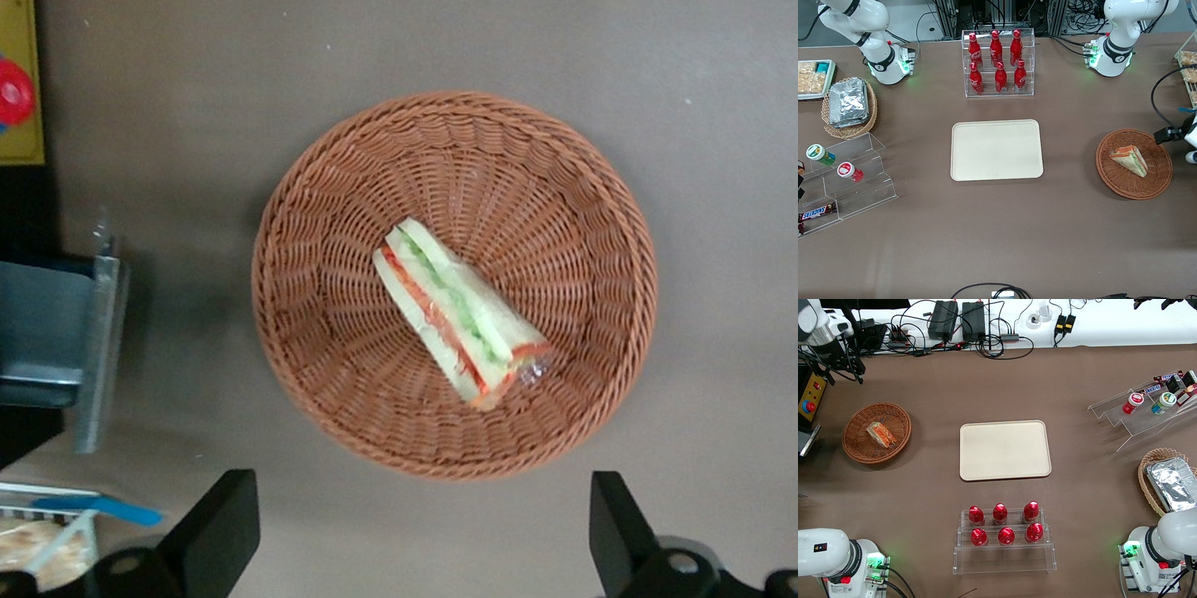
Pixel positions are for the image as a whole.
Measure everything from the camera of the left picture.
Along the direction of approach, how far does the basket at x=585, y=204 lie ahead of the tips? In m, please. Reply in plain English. In the gripper's forward direction, the gap from the tips to the basket at x=585, y=204 measures 0.257 metres.
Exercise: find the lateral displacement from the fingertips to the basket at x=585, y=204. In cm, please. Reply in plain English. Compared with the fingertips, the basket at x=585, y=204 sits off to the side by 9.6 centimetres right.
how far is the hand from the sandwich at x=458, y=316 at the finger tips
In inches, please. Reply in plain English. The gap from the gripper tips to the sandwich at x=458, y=316 is around 8.2 inches.
